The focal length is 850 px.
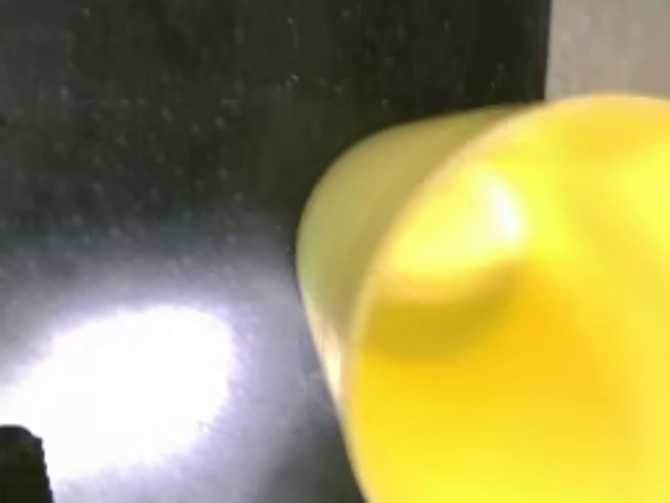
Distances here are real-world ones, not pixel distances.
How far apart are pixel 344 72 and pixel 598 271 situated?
0.071 metres

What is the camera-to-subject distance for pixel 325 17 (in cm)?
18.8

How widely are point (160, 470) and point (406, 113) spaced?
0.322 ft

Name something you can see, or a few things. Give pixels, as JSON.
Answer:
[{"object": "yellow cup", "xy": [569, 354]}]

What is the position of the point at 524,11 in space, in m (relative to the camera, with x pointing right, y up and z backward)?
(0.046, 0.058, -0.202)

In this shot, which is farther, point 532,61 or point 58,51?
point 532,61

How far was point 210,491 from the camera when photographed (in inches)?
7.81

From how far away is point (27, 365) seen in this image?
0.182 meters

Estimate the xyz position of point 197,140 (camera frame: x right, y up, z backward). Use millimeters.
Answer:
(-29, 24, -185)

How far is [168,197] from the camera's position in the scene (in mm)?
185

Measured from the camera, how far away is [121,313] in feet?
0.611

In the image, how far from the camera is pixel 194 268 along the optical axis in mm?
189

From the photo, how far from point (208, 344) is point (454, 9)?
0.313 ft

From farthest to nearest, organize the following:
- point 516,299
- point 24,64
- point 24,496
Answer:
1. point 516,299
2. point 24,64
3. point 24,496

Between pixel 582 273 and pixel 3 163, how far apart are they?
0.400 ft

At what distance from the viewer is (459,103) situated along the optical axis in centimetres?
20.0

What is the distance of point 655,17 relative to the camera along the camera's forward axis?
0.212 meters
